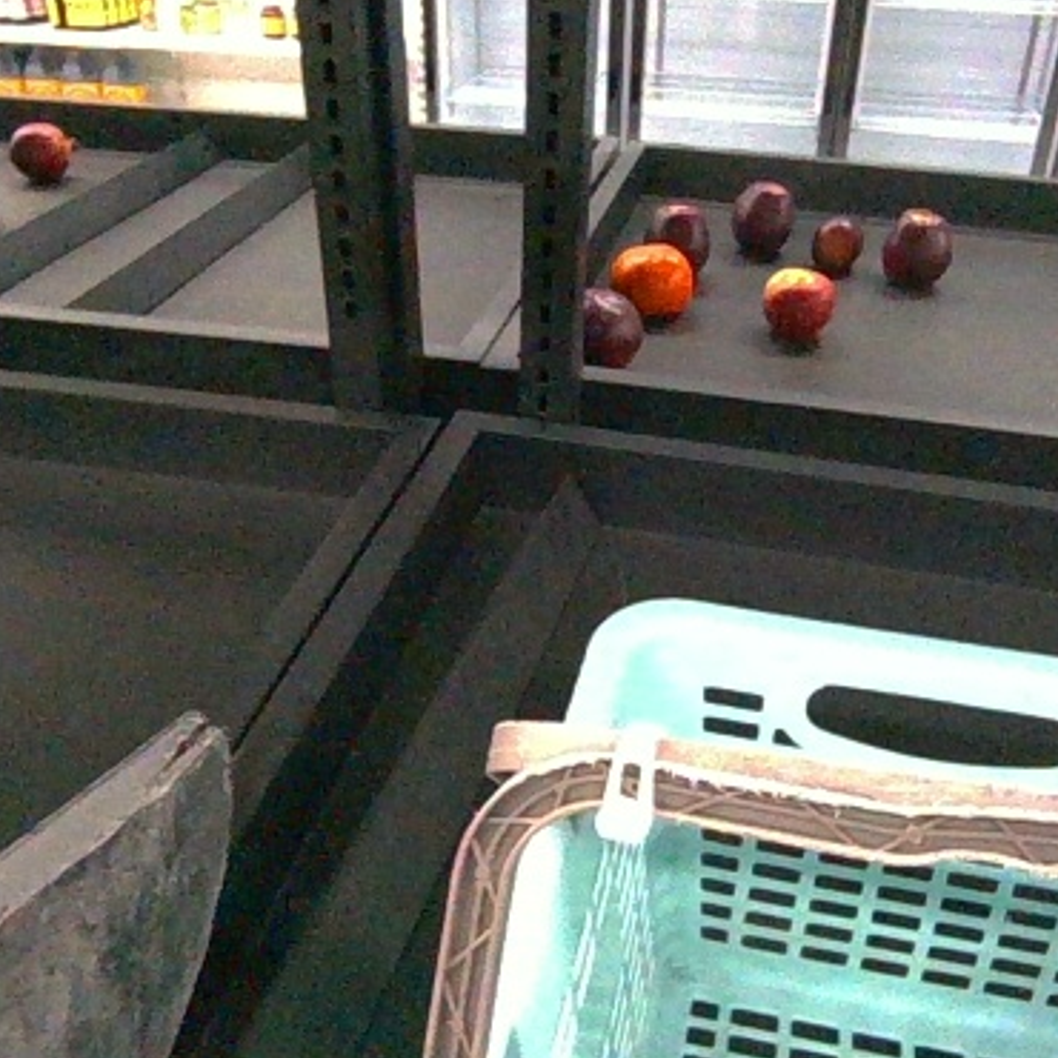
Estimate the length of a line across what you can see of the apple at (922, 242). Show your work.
Actual size ≈ 8.7 cm
Edge pixels: (902, 284), (936, 215)
Size in the image = √((936 − 902)² + (284 − 215)²) = 77 px
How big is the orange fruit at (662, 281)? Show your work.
Actual size ≈ 9.0 cm
Edge pixels: (610, 281), (693, 281)
Size in the image = 693 − 610 = 83 px
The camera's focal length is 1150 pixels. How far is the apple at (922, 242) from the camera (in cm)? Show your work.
Distance from the camera = focal length × actual size ÷ size in the image = 1150 × 8.7 ÷ 77 = 129.9 cm
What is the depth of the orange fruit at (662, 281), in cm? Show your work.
Distance from the camera = focal length × actual size ÷ size in the image = 1150 × 9.0 ÷ 83 = 124.7 cm
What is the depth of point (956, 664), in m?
0.466
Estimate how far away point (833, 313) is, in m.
1.299
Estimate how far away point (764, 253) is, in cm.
145.9
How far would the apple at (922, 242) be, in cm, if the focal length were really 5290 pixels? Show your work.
Distance from the camera = focal length × actual size ÷ size in the image = 5290 × 8.7 ÷ 77 = 597.7 cm
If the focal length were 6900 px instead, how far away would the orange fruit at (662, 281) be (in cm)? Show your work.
Distance from the camera = focal length × actual size ÷ size in the image = 6900 × 9.0 ÷ 83 = 748.2 cm
